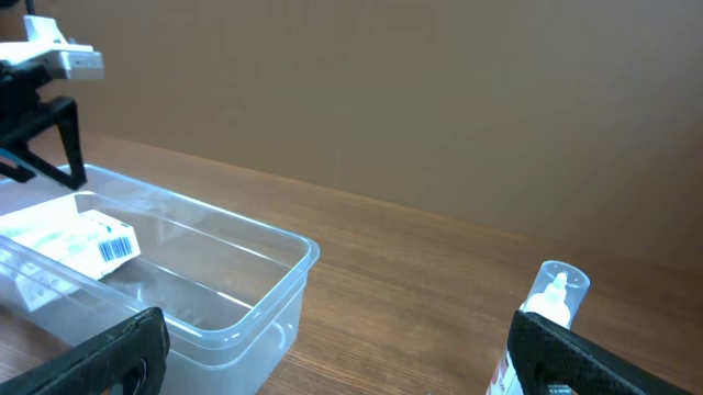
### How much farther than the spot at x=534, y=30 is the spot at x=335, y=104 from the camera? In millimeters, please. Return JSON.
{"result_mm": 128}

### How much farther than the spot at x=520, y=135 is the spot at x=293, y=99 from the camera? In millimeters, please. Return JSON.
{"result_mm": 93}

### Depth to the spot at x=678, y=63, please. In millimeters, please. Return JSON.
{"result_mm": 447}

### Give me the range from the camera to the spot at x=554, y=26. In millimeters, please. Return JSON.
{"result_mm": 471}

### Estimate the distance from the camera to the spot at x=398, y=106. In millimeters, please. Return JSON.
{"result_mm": 576}

